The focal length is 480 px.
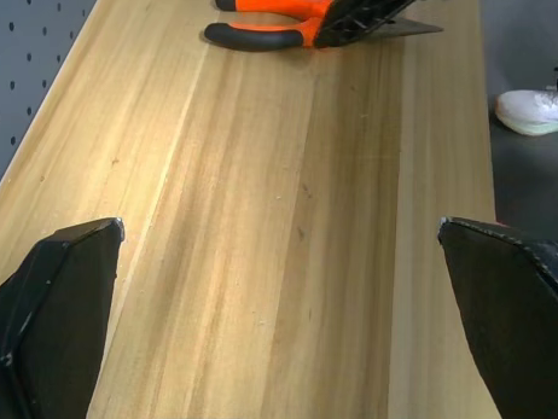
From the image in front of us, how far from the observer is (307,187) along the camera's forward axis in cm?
28.3

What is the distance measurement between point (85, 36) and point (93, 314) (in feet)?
1.016

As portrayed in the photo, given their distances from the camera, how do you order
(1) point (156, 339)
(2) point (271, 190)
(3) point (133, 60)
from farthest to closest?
(3) point (133, 60)
(2) point (271, 190)
(1) point (156, 339)

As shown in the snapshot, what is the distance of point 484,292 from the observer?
9.2 cm

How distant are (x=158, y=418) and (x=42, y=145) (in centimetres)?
18.0

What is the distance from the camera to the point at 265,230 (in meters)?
0.269

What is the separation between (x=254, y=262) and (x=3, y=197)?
155 mm

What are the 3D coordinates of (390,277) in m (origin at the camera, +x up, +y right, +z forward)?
(-0.036, 0.059, 0.260)

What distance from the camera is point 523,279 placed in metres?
0.079

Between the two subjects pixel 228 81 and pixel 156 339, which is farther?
pixel 228 81

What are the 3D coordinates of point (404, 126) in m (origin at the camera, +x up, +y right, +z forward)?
(0.053, 0.079, 0.308)

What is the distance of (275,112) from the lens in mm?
308

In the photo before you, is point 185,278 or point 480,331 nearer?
point 480,331

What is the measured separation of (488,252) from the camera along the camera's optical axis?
90 mm

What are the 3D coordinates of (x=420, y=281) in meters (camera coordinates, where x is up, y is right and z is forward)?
(-0.038, 0.075, 0.260)

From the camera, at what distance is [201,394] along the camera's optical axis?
22.8cm

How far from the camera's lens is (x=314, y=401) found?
23.0 centimetres

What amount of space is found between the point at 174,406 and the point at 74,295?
171 mm

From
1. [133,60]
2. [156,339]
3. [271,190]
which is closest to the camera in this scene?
[156,339]

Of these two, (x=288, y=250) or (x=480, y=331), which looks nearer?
(x=480, y=331)

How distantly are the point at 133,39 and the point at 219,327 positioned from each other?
21.9 centimetres

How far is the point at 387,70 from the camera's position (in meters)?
0.329

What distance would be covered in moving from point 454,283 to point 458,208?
0.626ft
